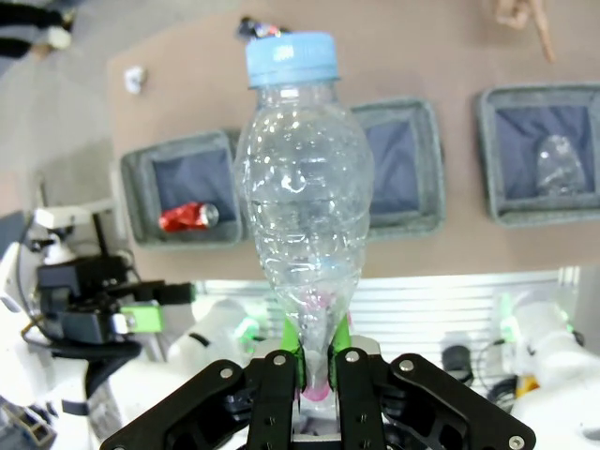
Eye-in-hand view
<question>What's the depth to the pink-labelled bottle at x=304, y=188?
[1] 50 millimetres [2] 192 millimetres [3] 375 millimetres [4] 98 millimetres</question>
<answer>[4]</answer>
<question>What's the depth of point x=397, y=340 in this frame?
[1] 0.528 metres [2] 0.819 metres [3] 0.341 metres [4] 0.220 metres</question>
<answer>[2]</answer>
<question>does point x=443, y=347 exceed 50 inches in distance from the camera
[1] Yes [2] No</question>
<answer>[2]</answer>
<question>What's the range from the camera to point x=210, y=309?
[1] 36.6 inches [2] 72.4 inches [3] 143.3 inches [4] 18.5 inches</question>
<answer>[1]</answer>
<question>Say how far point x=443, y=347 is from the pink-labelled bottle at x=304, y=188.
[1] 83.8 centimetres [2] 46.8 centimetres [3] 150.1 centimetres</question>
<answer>[1]</answer>
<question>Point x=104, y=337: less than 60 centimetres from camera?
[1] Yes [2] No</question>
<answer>[1]</answer>
